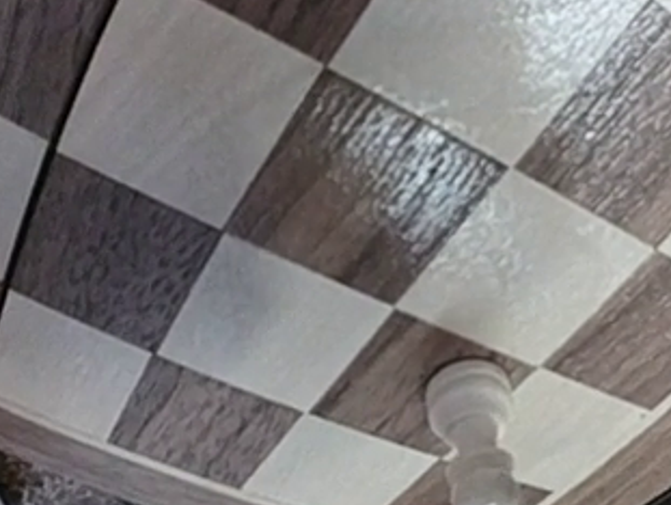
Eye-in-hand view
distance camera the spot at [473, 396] 122 mm
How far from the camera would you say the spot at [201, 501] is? 154 mm
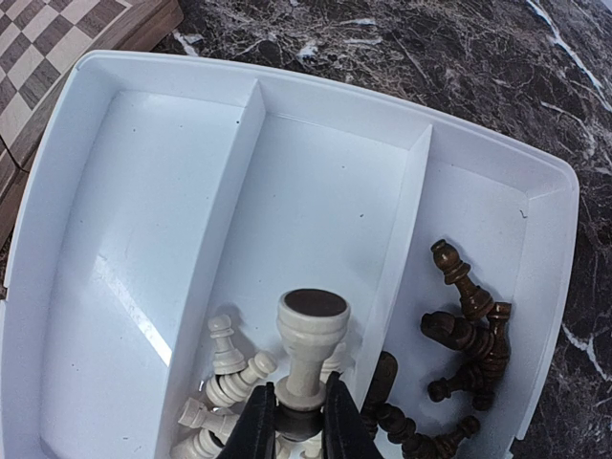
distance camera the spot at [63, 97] 131 mm
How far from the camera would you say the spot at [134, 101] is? 170 mm
